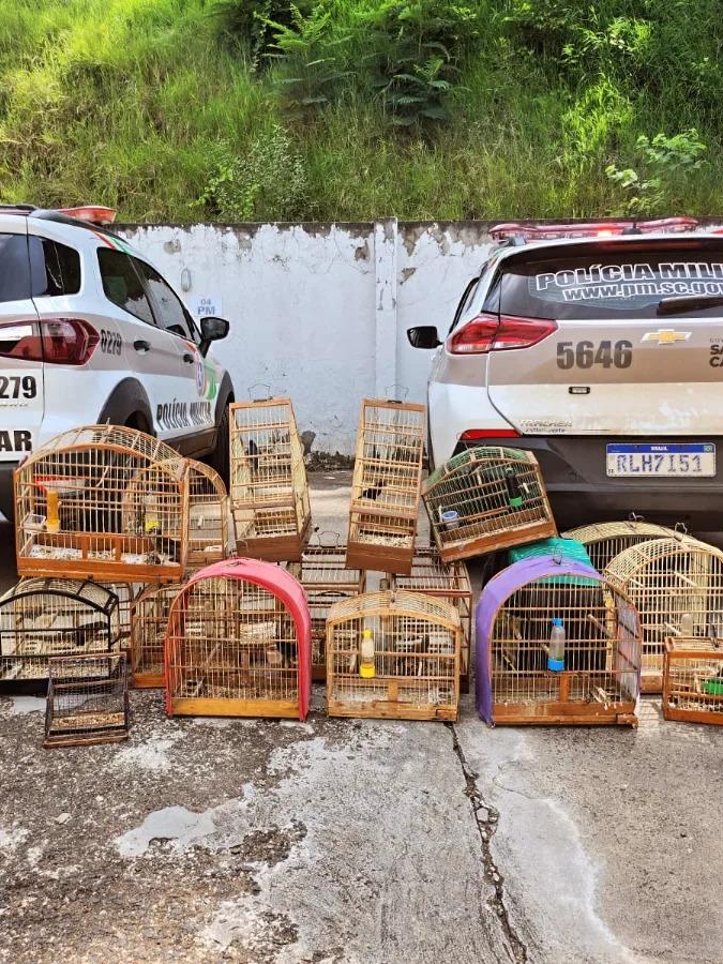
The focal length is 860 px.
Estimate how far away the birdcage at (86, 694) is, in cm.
300.4
